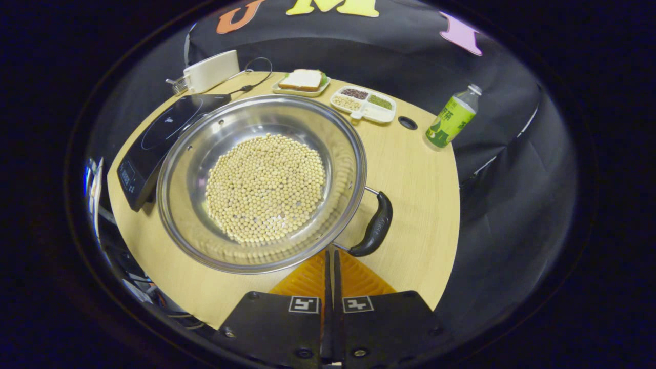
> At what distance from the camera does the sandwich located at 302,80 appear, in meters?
0.356 m.
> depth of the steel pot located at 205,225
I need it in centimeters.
16.6 cm.
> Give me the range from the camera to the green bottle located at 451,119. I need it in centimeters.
23.7 cm.
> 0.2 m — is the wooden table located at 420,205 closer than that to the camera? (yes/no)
No.
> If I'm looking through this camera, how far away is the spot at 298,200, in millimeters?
208 mm.
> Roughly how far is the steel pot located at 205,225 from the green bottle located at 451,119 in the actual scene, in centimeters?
46.5 cm.
